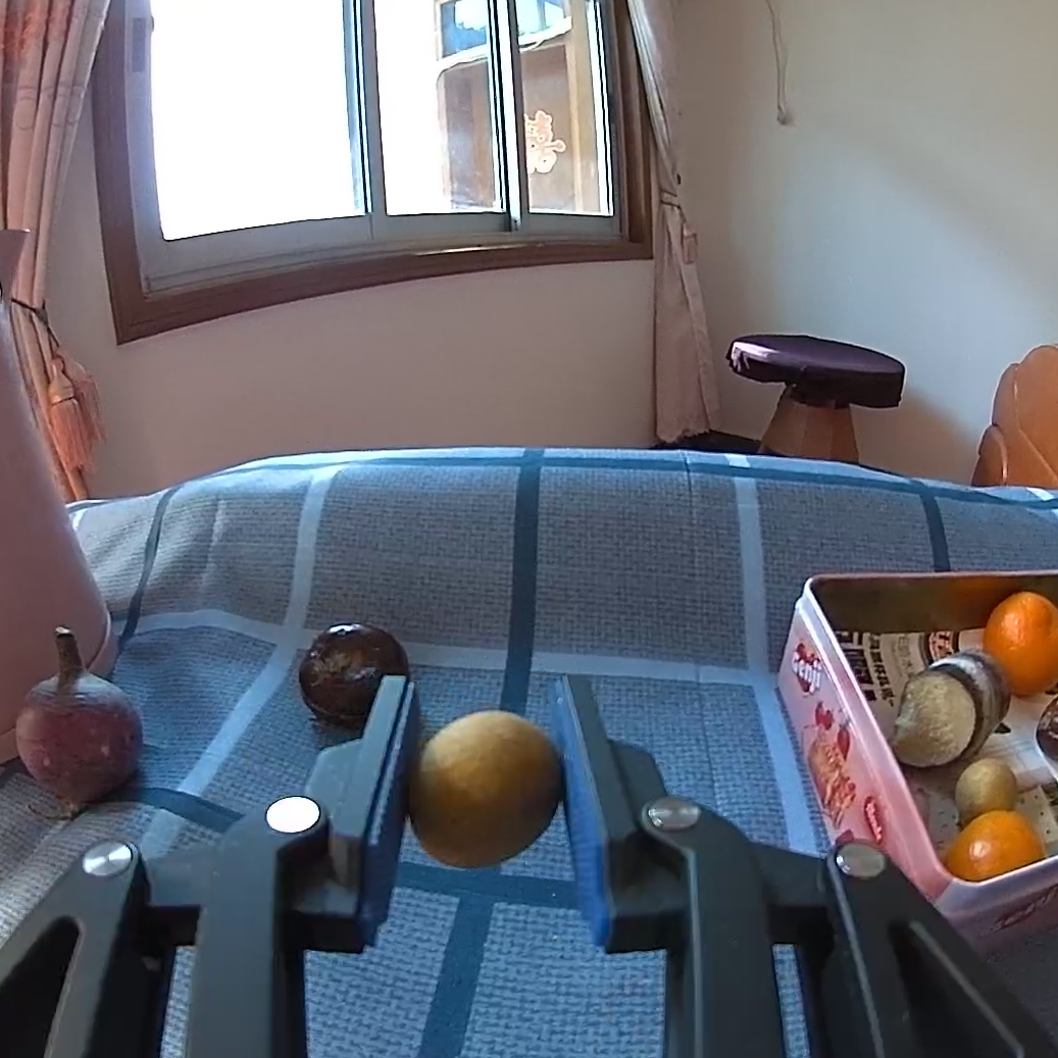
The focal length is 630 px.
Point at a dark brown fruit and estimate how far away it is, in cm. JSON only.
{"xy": [348, 673], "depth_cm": 22.8}
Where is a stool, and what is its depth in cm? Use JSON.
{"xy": [818, 392], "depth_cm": 168.9}
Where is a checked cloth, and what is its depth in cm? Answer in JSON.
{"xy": [605, 557], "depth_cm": 27.7}
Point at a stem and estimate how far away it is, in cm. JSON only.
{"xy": [69, 657], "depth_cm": 19.6}
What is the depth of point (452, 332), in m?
1.447
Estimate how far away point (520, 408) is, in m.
1.721
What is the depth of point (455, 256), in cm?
136.8
